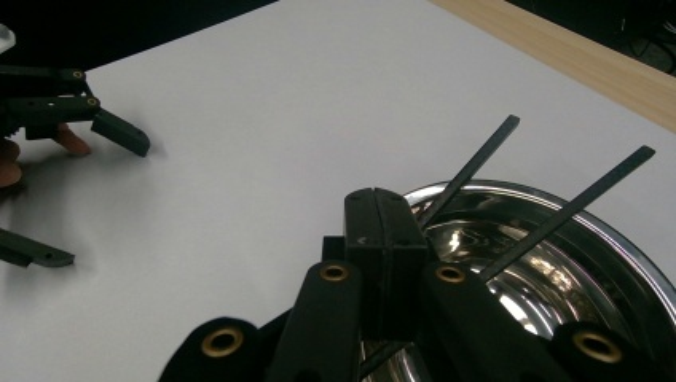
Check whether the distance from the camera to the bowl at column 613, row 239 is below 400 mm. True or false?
True

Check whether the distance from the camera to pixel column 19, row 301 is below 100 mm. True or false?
False

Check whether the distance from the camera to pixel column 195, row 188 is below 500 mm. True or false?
True

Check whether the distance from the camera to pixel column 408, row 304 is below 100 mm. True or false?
True

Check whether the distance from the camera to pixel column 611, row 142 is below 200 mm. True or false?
False

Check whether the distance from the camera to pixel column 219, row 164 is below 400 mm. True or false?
True

